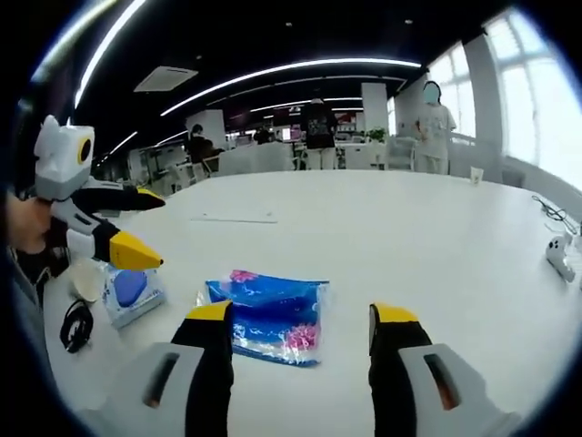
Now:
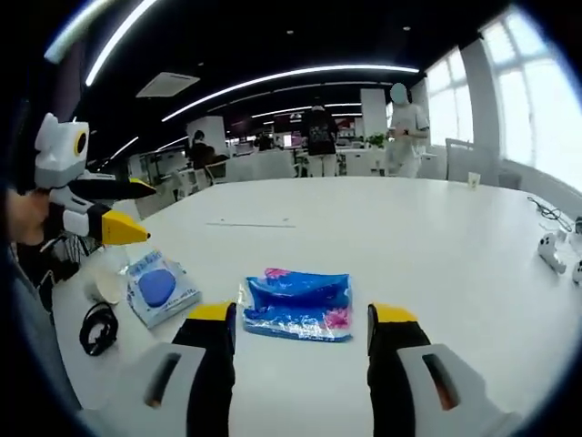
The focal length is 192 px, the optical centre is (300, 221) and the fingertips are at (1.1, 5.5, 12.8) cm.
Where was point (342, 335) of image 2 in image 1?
[307, 359]
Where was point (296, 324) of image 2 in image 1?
[256, 340]
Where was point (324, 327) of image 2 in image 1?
[287, 346]
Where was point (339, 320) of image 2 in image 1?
[305, 339]
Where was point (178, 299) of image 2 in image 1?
[144, 300]
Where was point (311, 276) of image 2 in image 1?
[282, 281]
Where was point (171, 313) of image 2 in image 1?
[137, 314]
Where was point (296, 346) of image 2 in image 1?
[258, 364]
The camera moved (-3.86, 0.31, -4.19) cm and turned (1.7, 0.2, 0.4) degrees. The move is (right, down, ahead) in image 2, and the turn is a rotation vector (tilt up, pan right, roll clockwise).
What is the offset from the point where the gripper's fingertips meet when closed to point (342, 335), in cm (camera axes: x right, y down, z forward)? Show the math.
Same point in image 1: (307, 359)
Lens distortion: too large to triangulate
Depth by eye ~ 17.7 cm
Right of the camera ~ 4.6 cm
Down from the camera ~ 12.3 cm
From the fingertips = (right, down, depth) - fingertips = (4.6, 12.3, 17.7) - (1.1, 5.5, 12.8) = (3.5, 6.8, 4.9) cm
Between the fingers? no
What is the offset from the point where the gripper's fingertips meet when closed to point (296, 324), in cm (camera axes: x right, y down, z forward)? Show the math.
Same point in image 1: (256, 340)
Lens distortion: too large to triangulate
Depth by eye ~ 19.5 cm
Right of the camera ~ -0.4 cm
Down from the camera ~ 11.7 cm
From the fingertips = (right, down, depth) - fingertips = (-0.4, 11.7, 19.5) - (1.1, 5.5, 12.8) = (-1.5, 6.2, 6.7) cm
Between the fingers? no
